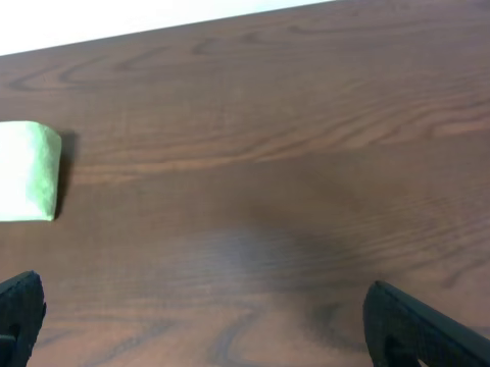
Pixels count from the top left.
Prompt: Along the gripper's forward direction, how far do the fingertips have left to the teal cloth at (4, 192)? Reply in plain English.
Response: About 27.7 cm along the axis.

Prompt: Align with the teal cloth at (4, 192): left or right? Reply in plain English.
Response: Left!

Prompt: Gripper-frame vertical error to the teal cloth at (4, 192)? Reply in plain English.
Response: It's 10.2 cm down in the gripper's frame.

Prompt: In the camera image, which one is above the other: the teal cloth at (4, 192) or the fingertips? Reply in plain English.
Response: The teal cloth at (4, 192) appears above the fingertips in the camera image.

